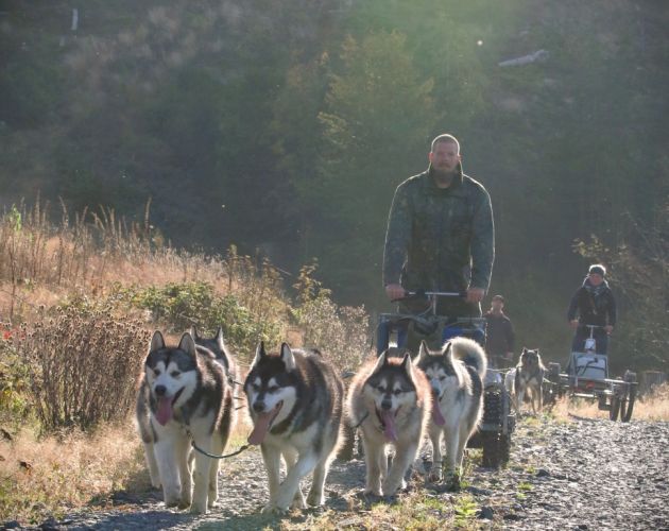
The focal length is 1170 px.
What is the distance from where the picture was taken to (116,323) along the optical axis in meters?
10.6

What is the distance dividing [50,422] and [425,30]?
130 feet

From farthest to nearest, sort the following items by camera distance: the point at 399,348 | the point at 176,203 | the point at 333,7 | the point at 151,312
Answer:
the point at 333,7, the point at 176,203, the point at 151,312, the point at 399,348

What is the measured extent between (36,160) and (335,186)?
11031mm

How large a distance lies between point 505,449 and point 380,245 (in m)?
29.6

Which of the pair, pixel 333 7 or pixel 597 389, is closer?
pixel 597 389

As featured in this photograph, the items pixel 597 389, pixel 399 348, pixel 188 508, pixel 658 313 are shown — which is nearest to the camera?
pixel 188 508

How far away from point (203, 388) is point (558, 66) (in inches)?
1874

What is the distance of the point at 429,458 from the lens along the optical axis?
11.3 m

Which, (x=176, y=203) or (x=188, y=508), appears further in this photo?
(x=176, y=203)

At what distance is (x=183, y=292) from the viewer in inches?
614

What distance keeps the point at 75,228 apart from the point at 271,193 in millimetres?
27887

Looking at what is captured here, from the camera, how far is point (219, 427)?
8.21 m

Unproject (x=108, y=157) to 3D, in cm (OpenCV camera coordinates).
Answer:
(-874, -417, 4534)

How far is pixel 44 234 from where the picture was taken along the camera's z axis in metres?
16.0

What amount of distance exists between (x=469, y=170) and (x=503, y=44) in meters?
13.6

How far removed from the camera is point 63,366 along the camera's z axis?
10.2 m

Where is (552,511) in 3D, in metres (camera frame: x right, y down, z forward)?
(1.56, 1.76, 8.36)

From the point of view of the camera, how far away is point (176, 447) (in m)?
7.97

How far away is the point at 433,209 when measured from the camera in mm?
10469

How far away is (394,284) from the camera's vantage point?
33.4ft

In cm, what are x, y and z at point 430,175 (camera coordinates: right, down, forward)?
(86, -81, 1053)

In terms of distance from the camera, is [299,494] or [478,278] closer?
[299,494]
